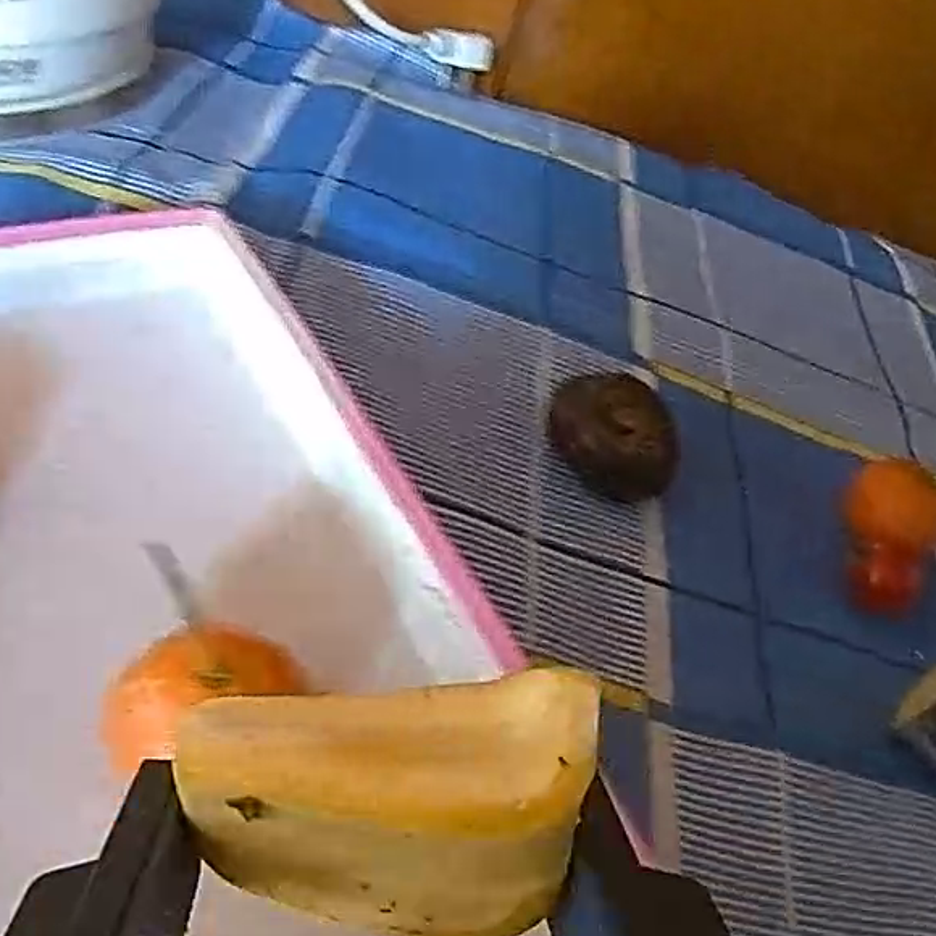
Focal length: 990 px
To slide the dark fruit seen at (609, 425) away from the centre of the photo, which side of it should you push on, left or right?
Answer: Left
Is a rightward sweep from the image centre the one that risks meeting the dark fruit seen at (609, 425)?
Answer: Yes
